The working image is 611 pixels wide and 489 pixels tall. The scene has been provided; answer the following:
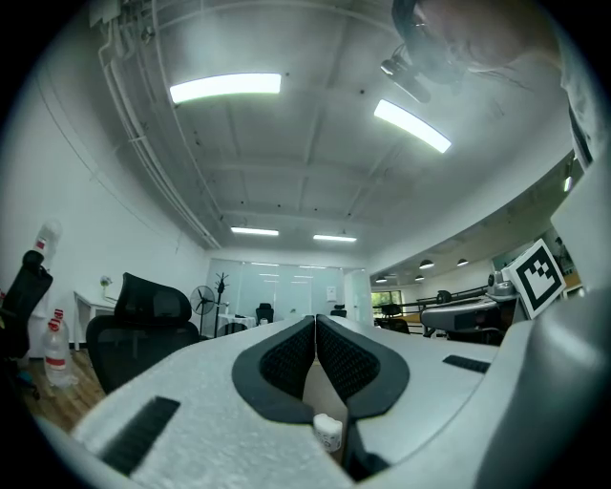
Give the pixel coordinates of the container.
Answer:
(326,433)

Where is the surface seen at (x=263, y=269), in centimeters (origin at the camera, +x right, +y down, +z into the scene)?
(-141.3, 76.3, 412.4)

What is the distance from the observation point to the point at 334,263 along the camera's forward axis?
4626 millimetres

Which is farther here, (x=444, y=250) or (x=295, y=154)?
(x=444, y=250)

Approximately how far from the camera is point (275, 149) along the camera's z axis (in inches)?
94.23

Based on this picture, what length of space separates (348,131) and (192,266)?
469.3cm

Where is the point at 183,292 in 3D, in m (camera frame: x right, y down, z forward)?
(-3.071, 1.178, 2.732)

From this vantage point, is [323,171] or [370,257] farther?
[370,257]

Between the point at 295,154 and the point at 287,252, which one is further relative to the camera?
the point at 287,252

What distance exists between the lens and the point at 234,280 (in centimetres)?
382.0

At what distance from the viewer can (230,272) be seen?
3.90 metres

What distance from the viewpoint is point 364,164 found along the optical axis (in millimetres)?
2673

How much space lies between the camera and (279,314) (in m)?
3.67

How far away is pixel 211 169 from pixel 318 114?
8.030 feet

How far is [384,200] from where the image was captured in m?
3.56

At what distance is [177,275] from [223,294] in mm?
1369

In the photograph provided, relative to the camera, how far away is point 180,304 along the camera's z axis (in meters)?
0.45

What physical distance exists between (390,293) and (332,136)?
5.87m
